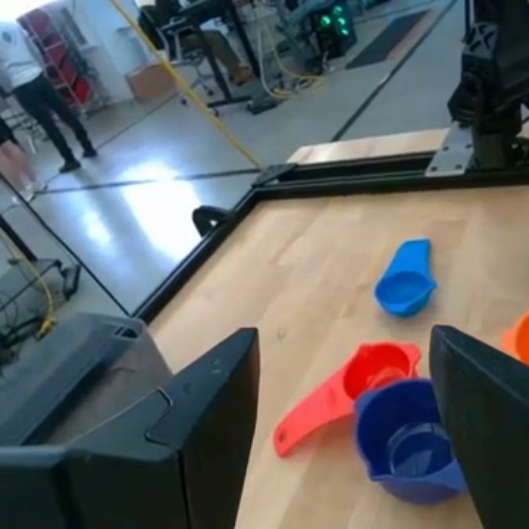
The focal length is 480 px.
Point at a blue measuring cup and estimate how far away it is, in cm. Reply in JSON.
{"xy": [403, 441], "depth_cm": 34.1}
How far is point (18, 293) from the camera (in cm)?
293.5
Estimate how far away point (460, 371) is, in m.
0.089
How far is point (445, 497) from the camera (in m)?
0.302
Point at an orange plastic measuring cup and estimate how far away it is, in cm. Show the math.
Location: (382, 362)
Endpoints: (274, 430), (412, 345)
Apparent size = √((412 − 274)² + (430 − 345)²) = 162 px
Physical size ≈ 13.1 cm
Distance from the camera = focal length × physical size ÷ apparent size = 480 × 13.1 ÷ 162 = 38.8 cm
